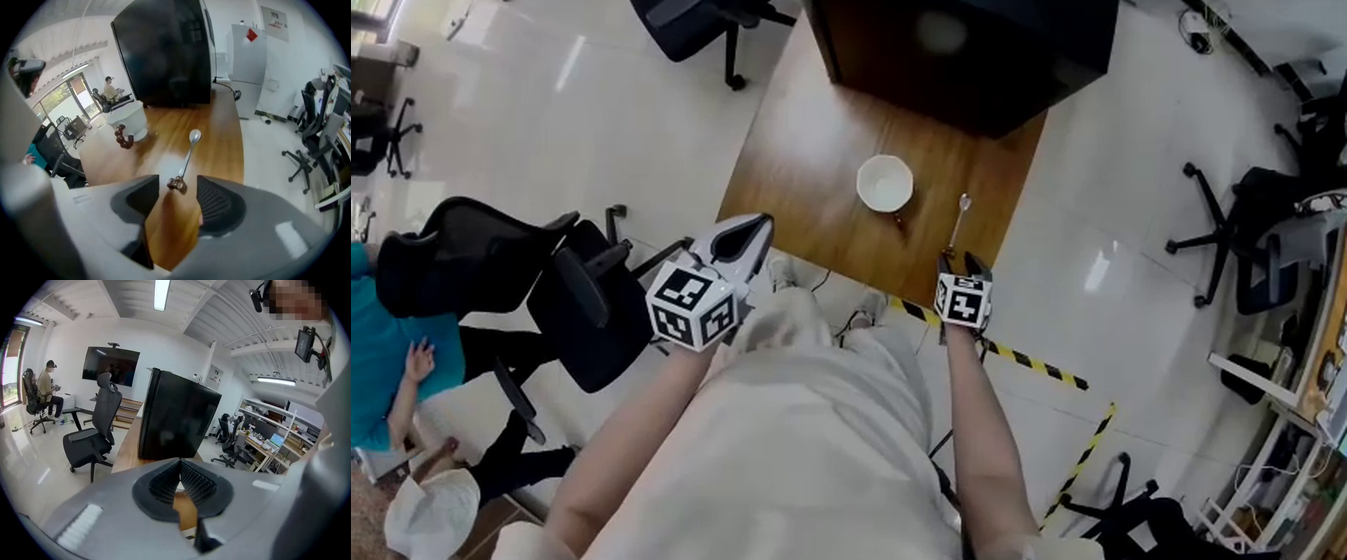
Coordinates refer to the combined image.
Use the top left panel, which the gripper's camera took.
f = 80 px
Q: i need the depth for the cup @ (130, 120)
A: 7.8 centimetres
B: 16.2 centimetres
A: B: 16.2 centimetres
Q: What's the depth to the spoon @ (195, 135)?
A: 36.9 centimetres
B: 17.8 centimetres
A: B: 17.8 centimetres
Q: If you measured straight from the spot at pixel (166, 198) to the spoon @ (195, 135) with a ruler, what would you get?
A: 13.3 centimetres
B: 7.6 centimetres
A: A: 13.3 centimetres
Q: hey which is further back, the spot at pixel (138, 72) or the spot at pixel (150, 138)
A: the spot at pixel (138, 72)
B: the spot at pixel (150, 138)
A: A: the spot at pixel (138, 72)
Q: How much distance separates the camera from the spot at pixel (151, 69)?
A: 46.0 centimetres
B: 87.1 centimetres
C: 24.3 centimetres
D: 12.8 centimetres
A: C: 24.3 centimetres
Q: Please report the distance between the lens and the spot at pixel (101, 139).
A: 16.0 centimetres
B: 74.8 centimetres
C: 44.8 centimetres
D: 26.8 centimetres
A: D: 26.8 centimetres
